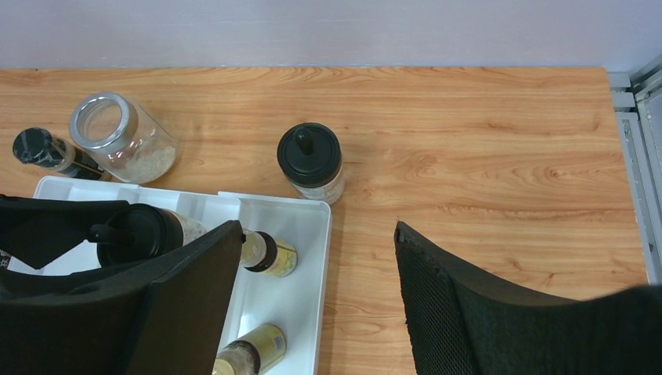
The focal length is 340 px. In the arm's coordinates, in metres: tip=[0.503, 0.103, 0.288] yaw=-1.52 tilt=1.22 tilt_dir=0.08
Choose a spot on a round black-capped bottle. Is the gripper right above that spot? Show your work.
Round black-capped bottle: pixel (309, 144)
Going straight down, the gripper lands at: (341, 278)
Gap right in the picture ≈ -0.022 m
Gap up in the picture ≈ 0.105 m
Picture right, in the arm's axes = (cos(yaw), sin(yaw)) = (cos(-1.52), sin(-1.52)) = (0.051, -0.999)
Picture up, in the arm's axes = (-sin(yaw), cos(yaw)) = (0.999, 0.051)
Move = gap right × picture right + gap up × picture up = -0.022 × (0.051, -0.999) + 0.105 × (0.999, 0.051) = (0.104, 0.027) m
New position = tip + move = (0.503, 0.103) + (0.104, 0.027) = (0.607, 0.130) m
Length of the move = √(0.104² + 0.027²) = 0.107 m
Lined up (within 0.02 m)? 0.107 ≥ 0.02, so no
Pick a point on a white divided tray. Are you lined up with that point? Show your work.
White divided tray: pixel (272, 300)
Going straight down, the gripper lands at: (341, 278)
Gap right in the picture ≈ -0.081 m
Gap up in the picture ≈ -0.025 m
Picture right, in the arm's axes = (cos(yaw), sin(yaw)) = (cos(-1.52), sin(-1.52)) = (0.051, -0.999)
Picture up, in the arm's axes = (-sin(yaw), cos(yaw)) = (0.999, 0.051)
Move = gap right × picture right + gap up × picture up = -0.081 × (0.051, -0.999) + (-0.025) × (0.999, 0.051) = (-0.029, 0.080) m
New position = tip + move = (0.503, 0.103) + (-0.029, 0.080) = (0.474, 0.183) m
Length of the move = √((-0.029)² + 0.080²) = 0.085 m
Lined up (within 0.02 m)? 0.085 ≥ 0.02, so no
